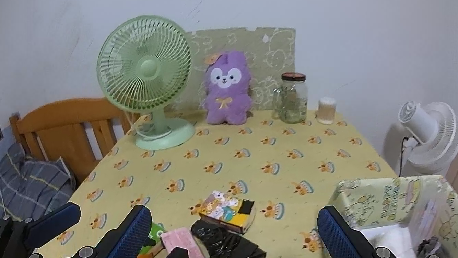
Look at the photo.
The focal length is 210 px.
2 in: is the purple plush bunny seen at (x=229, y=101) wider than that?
Yes
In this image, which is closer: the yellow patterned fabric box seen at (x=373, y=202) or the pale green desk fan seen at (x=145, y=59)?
It looks like the yellow patterned fabric box is nearer.
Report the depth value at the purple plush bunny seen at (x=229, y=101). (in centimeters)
Close to 58.7 cm.
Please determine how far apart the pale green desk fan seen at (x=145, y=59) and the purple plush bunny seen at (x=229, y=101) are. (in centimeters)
My estimate is 27.4 cm.
